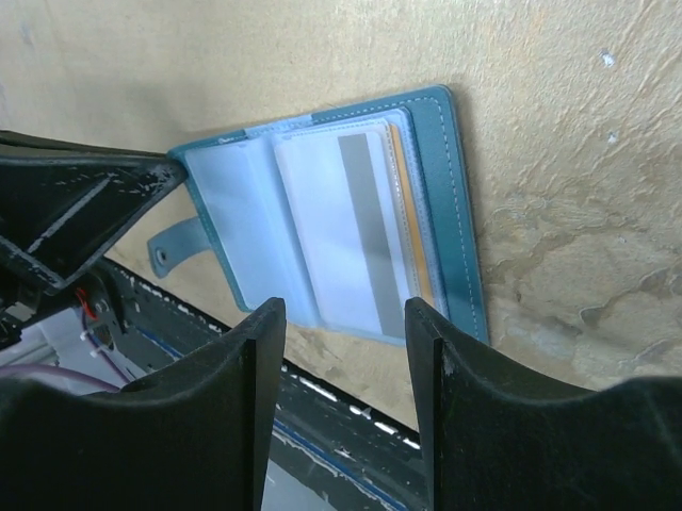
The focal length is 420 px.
What is the distance between the camera and the white card located at [341, 213]? (Unit: centimetres) Round it.

17 cm.

what's the real distance the gold card located at [410, 202] to the spot at [559, 101]
(Unit: centimetres) Round it.

5 cm.

Is the gold card located at [410, 202] less than 6.2 cm out from the lens? Return a boolean.

False

Camera distance of the spot at [27, 275]? (Unit: centimetres) Round it.

19 cm.

Say whether the spot at [193, 78] sits closer to the lens than the spot at [370, 164] does. Return a boolean.

False

